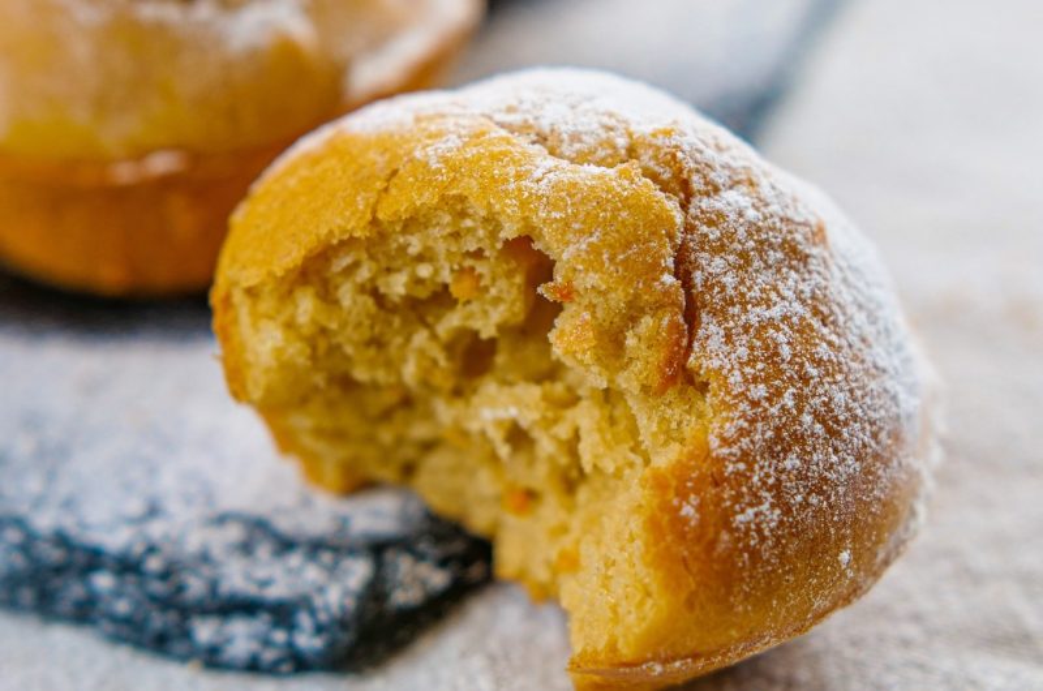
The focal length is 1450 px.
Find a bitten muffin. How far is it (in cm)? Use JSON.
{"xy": [587, 356], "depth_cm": 12.5}
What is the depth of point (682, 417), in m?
0.123
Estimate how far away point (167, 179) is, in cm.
17.2
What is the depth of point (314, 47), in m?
0.176
